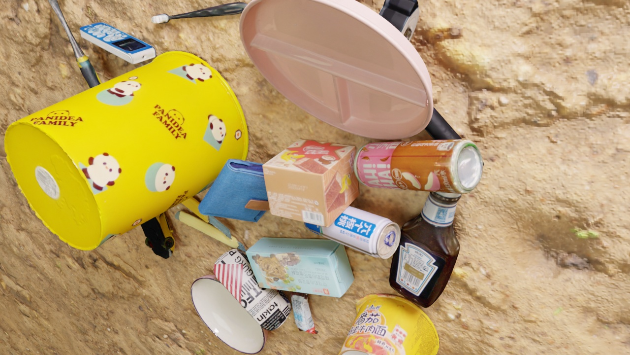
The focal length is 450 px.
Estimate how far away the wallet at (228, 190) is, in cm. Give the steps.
Opposite edges: (198, 205), (267, 205)
True size ≈ 10.7 cm
Size in pixels = 267 - 198 = 69 px
Depth = focal length * true size / size in pixels = 450 * 10.7 / 69 = 69.8 cm
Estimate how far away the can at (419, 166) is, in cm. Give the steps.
Opposite edges: (354, 166), (482, 166)
True size ≈ 14.8 cm
Size in pixels = 482 - 354 = 128 px
Depth = focal length * true size / size in pixels = 450 * 14.8 / 128 = 52.0 cm
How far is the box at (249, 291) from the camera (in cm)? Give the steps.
Opposite edges: (221, 255), (283, 322)
True size ≈ 16.8 cm
Size in pixels = sqrt((283 - 221)^2 + (322 - 255)^2) = 91 px
Depth = focal length * true size / size in pixels = 450 * 16.8 / 91 = 83.1 cm
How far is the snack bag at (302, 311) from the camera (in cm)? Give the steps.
Opposite edges: (297, 292), (307, 332)
True size ≈ 7.4 cm
Size in pixels = sqrt((307 - 297)^2 + (332 - 292)^2) = 41 px
Depth = focal length * true size / size in pixels = 450 * 7.4 / 41 = 81.2 cm
